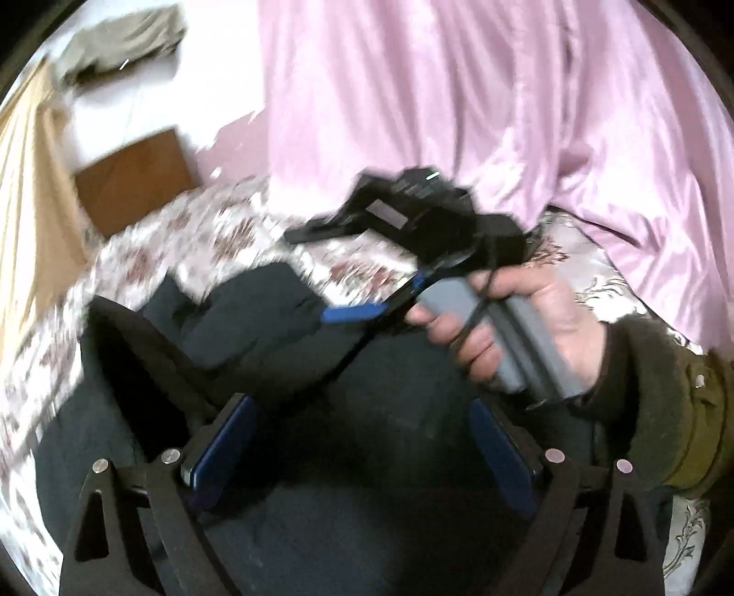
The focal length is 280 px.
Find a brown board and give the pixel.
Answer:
(133, 179)

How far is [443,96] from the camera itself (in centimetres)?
49.9

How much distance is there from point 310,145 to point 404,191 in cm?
71.9

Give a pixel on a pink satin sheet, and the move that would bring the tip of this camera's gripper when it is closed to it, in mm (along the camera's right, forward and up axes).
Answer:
(504, 114), offset (349, 363, 539)

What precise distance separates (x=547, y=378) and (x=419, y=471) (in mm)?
109

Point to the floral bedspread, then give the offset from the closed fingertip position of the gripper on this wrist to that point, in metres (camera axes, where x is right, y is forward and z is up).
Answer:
(220, 239), offset (-0.390, 0.553, 0.256)

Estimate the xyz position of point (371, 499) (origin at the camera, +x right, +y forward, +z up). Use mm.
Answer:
(6, 172, -127)

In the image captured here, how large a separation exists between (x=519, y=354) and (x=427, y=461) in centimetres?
10.0

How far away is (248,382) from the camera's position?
0.906 ft

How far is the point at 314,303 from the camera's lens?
1.174 feet

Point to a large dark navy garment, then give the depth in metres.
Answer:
(257, 321), 0.350 metres

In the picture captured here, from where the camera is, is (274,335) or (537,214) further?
(537,214)

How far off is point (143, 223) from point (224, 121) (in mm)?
653

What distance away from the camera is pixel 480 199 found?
0.521m

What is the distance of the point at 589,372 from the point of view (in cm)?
14.2

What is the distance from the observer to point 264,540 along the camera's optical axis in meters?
0.153

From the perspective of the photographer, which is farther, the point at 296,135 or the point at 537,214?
the point at 296,135

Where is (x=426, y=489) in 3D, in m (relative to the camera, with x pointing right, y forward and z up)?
(0.044, 0.168, -0.118)

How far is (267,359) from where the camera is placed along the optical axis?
298mm

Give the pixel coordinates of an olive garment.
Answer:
(123,41)

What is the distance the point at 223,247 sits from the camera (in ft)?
2.075
